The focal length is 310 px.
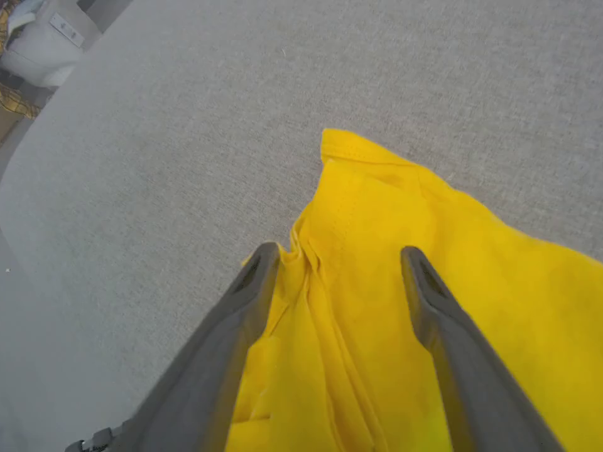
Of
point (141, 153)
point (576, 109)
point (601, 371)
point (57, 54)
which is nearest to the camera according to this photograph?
point (601, 371)

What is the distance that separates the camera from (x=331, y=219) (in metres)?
0.139

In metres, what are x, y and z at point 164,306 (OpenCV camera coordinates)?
(-0.081, 0.048, 0.191)

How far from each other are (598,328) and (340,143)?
12.8 cm

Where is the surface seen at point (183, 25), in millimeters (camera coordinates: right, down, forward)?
(-105, -180, 284)

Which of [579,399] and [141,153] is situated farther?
[141,153]

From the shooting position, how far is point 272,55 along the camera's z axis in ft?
0.709

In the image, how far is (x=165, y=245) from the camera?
202mm

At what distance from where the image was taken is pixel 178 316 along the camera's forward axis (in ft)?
0.604

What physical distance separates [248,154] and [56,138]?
24.4cm

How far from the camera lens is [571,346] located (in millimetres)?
103

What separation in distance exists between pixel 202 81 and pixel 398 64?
14.6 cm

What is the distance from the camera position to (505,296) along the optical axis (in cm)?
11.4

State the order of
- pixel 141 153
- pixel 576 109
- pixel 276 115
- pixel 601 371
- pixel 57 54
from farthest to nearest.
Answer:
pixel 57 54
pixel 141 153
pixel 276 115
pixel 576 109
pixel 601 371

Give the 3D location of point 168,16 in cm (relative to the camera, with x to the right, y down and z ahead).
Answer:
(-12.7, -20.2, 30.5)

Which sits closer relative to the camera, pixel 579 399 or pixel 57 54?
pixel 579 399

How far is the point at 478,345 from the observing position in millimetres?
68

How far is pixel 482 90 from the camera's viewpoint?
0.482ft

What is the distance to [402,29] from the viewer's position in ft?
0.592

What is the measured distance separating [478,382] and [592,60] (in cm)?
16.6

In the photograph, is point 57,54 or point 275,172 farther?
point 57,54

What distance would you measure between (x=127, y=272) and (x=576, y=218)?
24.6 centimetres

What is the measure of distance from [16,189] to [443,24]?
0.401m
